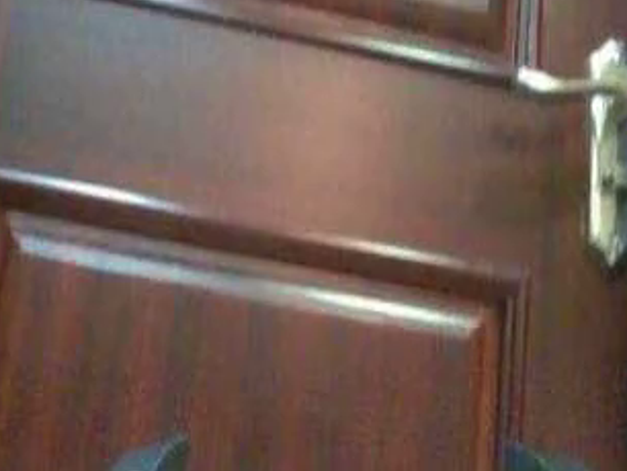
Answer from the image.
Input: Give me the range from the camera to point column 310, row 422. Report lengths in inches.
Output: Close to 20.3 in.
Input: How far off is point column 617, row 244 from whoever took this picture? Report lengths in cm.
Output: Roughly 55.1 cm.
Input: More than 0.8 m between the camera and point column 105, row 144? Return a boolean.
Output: False
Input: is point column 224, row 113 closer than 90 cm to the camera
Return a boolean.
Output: True
